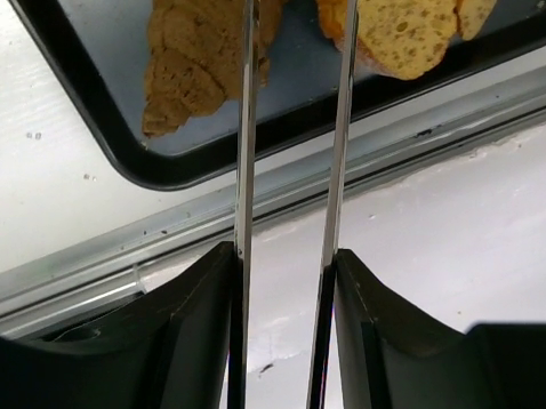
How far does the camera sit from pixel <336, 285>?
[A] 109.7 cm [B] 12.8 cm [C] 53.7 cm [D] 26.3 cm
[B]

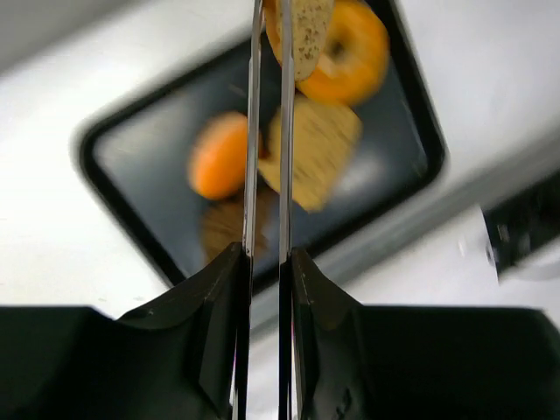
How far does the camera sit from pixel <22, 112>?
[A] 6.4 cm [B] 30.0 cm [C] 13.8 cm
[B]

